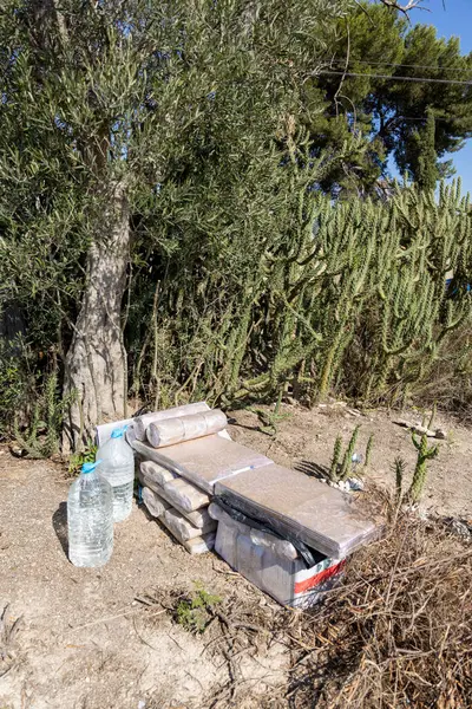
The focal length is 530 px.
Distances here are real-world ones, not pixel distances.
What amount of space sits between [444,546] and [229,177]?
2.60 m

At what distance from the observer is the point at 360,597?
2.32 m

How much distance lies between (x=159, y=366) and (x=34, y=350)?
1.04 m

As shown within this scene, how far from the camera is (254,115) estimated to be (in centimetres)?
348

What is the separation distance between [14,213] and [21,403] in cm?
173

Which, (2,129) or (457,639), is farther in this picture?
(2,129)

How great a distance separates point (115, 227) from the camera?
3.57 metres

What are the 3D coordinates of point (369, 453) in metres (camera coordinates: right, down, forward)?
(1.07, 0.79, 4.21)

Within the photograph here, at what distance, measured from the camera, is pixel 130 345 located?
4621mm

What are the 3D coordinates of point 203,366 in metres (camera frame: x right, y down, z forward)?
(-0.31, 0.12, 5.00)

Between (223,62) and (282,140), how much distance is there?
220 centimetres

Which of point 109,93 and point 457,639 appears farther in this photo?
point 109,93

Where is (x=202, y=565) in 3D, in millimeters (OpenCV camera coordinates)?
(-187, 1168, 2912)

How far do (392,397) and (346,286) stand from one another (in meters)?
1.46

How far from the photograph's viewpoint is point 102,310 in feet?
12.7

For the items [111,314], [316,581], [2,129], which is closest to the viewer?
[316,581]

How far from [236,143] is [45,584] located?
9.33 feet

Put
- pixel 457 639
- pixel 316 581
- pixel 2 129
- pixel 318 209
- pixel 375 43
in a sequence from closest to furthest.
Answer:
pixel 457 639
pixel 316 581
pixel 2 129
pixel 318 209
pixel 375 43

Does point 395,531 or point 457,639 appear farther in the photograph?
point 395,531

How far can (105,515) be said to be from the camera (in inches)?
113

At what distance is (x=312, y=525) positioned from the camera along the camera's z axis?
2.41 metres

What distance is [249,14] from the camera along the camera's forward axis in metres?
3.31

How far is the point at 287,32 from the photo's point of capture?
349 cm
